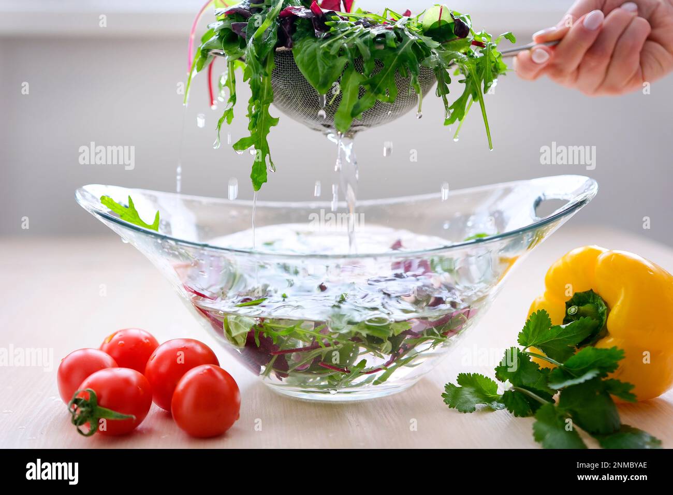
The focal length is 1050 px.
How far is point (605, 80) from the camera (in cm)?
75.9
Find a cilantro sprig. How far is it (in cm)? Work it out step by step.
Location: (556, 387)
Edges: (462, 373), (659, 441)
Apparent size = √((659 − 462)² + (441 − 373)²) = 208 px
Actual size ≈ 11.5 cm
Depth = focal length × actual size / apparent size = 1050 × 11.5 / 208 = 58.1 cm
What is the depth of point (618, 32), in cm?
71.5
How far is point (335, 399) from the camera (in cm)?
60.7
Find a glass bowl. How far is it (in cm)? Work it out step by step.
Location: (342, 288)
Edges: (84, 207), (593, 195)
Apparent size = √((593 − 84)² + (207 − 195)²) = 509 px
Actual size ≈ 28.7 cm
Depth = focal length × actual size / apparent size = 1050 × 28.7 / 509 = 59.2 cm
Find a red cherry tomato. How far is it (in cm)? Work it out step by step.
Location: (112, 402)
Edges: (73, 419), (148, 385)
Apparent size = √((148 − 73)² + (419 − 385)²) = 82 px
Actual size ≈ 4.4 cm
Depth = focal length × actual size / apparent size = 1050 × 4.4 / 82 = 56.3 cm
